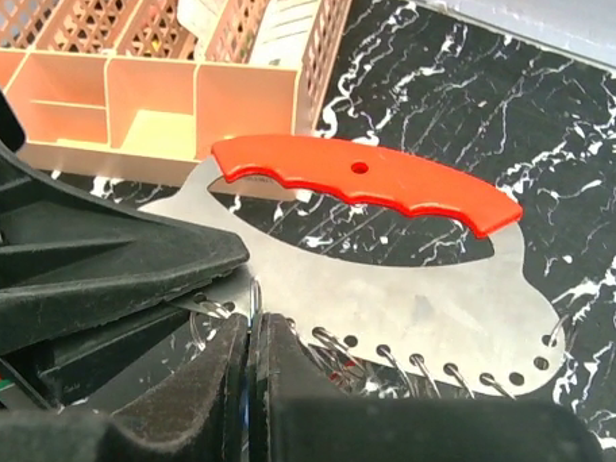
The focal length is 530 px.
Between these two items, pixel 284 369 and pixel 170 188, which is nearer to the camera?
pixel 284 369

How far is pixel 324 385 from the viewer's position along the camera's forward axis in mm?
90

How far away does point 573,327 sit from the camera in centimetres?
37.7

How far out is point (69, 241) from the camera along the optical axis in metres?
0.174

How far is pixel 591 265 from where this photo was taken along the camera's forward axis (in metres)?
0.399

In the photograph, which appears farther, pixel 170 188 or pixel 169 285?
pixel 170 188

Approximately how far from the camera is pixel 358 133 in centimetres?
48.6

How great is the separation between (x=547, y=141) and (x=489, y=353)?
0.356 metres

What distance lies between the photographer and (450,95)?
498 millimetres

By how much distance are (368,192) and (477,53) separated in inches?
15.33

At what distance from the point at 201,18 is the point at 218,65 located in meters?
0.112

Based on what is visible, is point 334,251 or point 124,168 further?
point 124,168

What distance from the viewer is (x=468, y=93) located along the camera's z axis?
1.630 ft

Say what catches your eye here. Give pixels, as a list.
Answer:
- keyring [415,300]

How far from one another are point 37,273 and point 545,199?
0.387 m

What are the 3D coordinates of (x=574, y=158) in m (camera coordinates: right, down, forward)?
(0.219, -0.059, 0.450)

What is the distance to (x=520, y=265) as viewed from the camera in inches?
6.92

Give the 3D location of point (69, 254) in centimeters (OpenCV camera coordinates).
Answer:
(-7.5, 0.7, 16.3)
